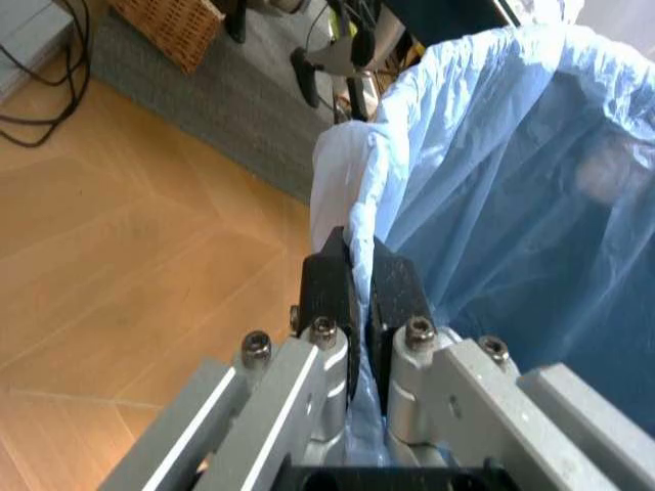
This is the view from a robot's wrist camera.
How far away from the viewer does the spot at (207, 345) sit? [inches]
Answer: around 31.1 in
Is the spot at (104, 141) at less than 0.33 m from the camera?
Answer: no
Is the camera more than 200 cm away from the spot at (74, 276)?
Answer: no
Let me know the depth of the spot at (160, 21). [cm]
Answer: around 82.7 cm
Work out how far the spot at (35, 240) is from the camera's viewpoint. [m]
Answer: around 0.653 m
